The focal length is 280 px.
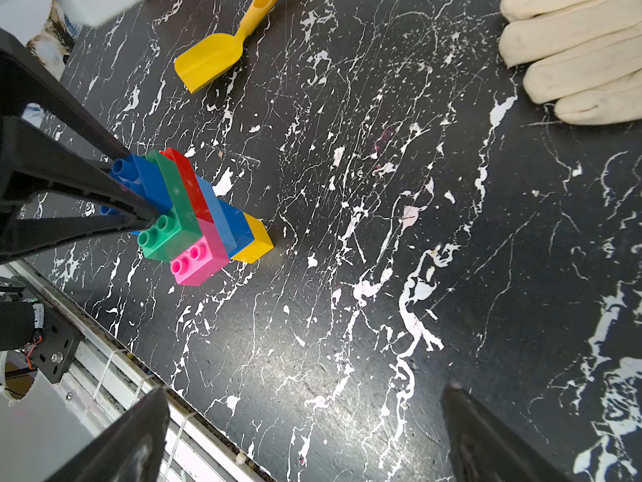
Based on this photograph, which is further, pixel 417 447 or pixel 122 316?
pixel 122 316

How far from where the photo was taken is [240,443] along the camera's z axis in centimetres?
27.0

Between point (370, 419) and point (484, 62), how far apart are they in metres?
0.311

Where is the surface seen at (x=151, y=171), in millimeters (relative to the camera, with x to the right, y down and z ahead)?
(-103, -39, 164)

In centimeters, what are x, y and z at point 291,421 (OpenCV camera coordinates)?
(-2.8, 15.6, 25.8)

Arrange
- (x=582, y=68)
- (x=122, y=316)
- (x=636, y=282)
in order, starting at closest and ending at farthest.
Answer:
(x=636, y=282)
(x=582, y=68)
(x=122, y=316)

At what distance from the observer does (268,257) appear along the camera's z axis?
0.972 feet

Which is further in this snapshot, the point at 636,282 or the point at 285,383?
the point at 285,383

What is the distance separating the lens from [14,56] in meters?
0.106

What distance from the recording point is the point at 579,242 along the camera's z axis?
0.704ft

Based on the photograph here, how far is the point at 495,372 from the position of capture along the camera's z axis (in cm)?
21.6

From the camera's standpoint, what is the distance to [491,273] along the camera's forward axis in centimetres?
22.8

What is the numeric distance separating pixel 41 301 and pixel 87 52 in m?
0.421

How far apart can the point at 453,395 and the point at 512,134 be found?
22.8 centimetres

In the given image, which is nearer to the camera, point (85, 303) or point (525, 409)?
point (525, 409)

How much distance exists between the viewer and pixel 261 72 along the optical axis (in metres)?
0.349

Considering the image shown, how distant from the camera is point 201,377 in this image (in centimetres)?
29.7

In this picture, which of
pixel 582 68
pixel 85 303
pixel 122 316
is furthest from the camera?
pixel 85 303

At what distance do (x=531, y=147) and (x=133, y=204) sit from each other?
28.9 centimetres

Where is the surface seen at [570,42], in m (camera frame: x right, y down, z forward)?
(0.195, -0.145, 0.229)

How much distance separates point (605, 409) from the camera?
19.4 centimetres

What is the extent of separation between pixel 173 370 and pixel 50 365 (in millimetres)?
212
